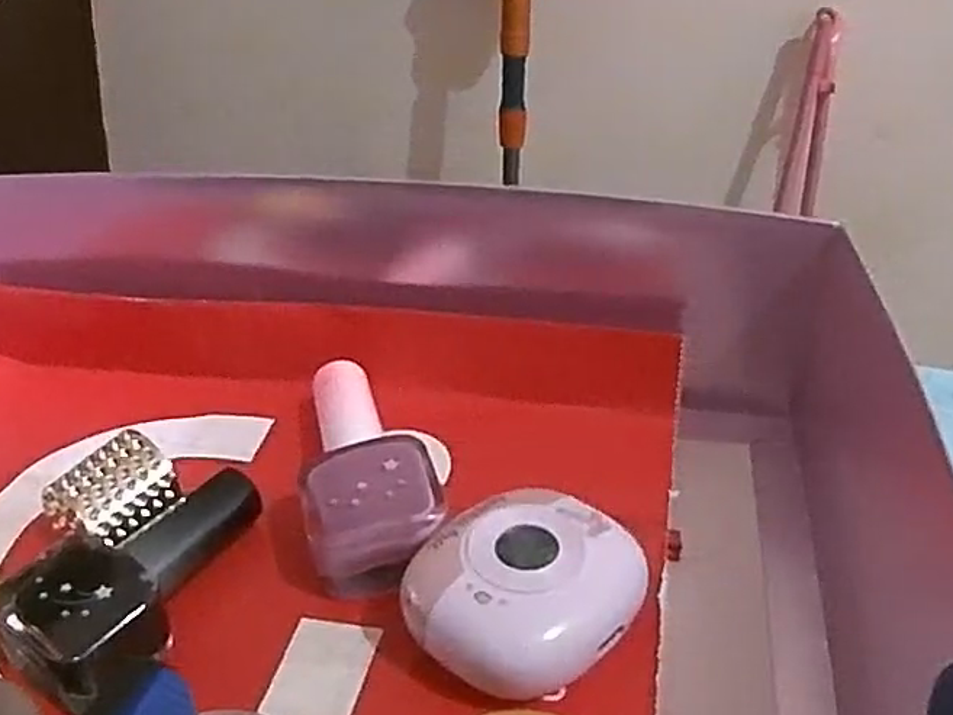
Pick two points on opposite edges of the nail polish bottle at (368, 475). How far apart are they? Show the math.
Physical size ~ 3.4 cm
Edge pixels: (298, 485), (432, 467)
Size in pixels = sqrt((432 - 298)**2 + (485 - 467)**2) = 135 px
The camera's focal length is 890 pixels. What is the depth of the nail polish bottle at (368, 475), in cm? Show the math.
Distance from the camera = focal length * physical size / size in pixels = 890 * 3.4 / 135 = 22.4 cm
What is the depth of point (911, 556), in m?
0.159
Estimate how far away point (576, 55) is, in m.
1.108
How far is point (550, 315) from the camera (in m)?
0.264
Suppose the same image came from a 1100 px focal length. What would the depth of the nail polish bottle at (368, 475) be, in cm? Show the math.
Distance from the camera = focal length * physical size / size in pixels = 1100 * 3.4 / 135 = 27.7 cm
